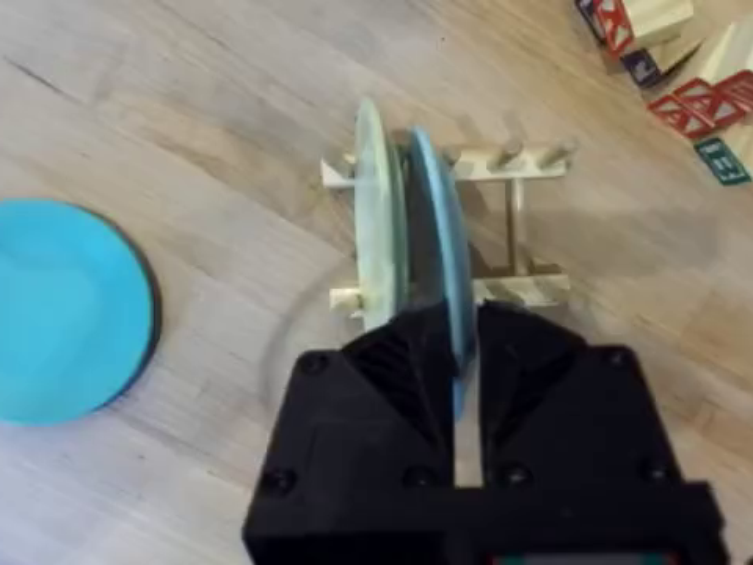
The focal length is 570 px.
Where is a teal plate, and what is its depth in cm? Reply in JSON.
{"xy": [55, 297], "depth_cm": 29.1}
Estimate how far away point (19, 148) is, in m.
0.291
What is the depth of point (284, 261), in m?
0.305
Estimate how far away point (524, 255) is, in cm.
30.9
